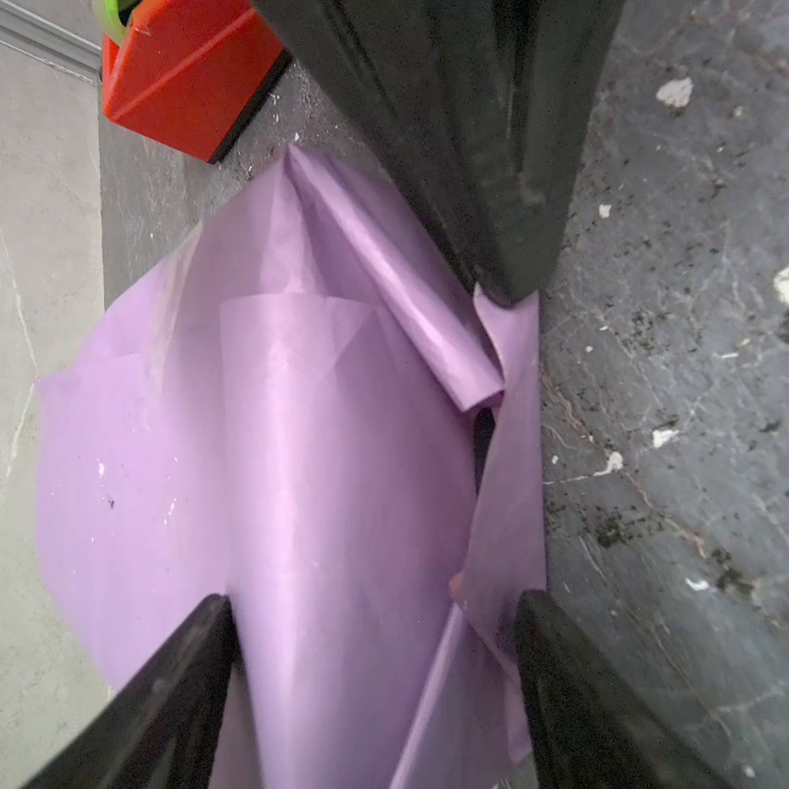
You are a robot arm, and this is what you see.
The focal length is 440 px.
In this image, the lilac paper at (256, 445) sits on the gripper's left.
